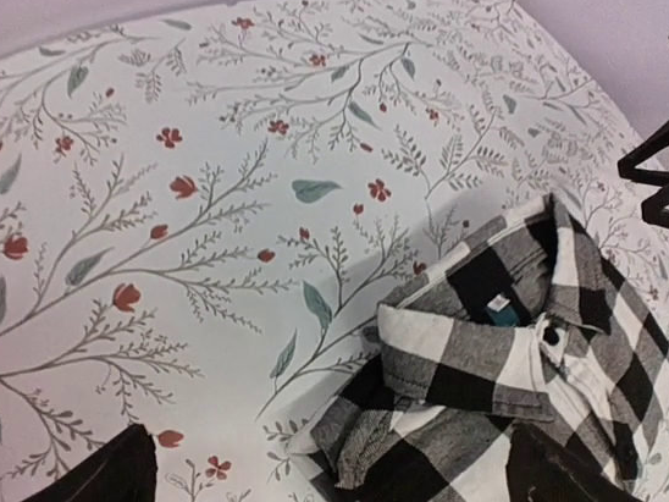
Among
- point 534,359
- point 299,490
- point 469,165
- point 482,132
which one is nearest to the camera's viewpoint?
point 299,490

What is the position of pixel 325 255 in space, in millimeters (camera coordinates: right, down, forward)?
(-5, 3, 242)

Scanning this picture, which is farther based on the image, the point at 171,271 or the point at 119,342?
the point at 171,271

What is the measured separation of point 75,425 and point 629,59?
2.564 ft

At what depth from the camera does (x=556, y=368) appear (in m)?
0.21

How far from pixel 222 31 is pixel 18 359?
28.5 cm

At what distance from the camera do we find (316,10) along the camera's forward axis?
0.36 m

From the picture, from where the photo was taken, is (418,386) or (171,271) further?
(171,271)

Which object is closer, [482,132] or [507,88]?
[482,132]

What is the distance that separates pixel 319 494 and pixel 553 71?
0.55m

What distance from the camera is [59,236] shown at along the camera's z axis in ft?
0.64

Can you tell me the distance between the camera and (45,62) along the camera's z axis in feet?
0.79

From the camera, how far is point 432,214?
0.28 m

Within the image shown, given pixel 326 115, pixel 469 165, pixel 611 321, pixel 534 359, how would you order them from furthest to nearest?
pixel 469 165 > pixel 326 115 > pixel 611 321 > pixel 534 359

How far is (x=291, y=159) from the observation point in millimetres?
266

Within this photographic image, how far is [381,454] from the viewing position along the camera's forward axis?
17.9cm

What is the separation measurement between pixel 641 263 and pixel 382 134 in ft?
0.99

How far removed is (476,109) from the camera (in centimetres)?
36.0

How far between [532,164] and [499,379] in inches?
9.24

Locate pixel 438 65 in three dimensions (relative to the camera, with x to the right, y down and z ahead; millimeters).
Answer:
(103, -182, 374)

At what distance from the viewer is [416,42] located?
383 mm

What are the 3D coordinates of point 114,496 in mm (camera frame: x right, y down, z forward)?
(-48, 54, 71)

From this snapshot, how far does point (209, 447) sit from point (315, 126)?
217 millimetres
